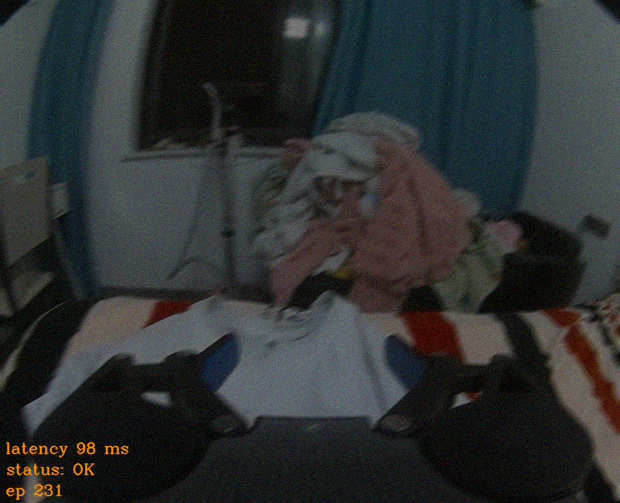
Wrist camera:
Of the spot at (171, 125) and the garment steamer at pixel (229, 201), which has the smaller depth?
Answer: the garment steamer at pixel (229, 201)
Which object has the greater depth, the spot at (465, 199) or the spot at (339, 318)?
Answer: the spot at (465, 199)
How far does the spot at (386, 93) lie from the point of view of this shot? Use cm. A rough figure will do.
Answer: approximately 123 centimetres
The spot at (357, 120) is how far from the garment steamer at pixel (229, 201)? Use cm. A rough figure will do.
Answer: approximately 63 centimetres
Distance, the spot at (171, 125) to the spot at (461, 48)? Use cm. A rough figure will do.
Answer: approximately 169 centimetres
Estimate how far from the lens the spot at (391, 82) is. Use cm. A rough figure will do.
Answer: approximately 121 centimetres
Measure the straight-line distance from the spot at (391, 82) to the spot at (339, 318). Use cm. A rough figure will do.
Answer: approximately 135 centimetres
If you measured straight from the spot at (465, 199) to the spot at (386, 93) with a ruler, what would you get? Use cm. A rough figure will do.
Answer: approximately 68 centimetres
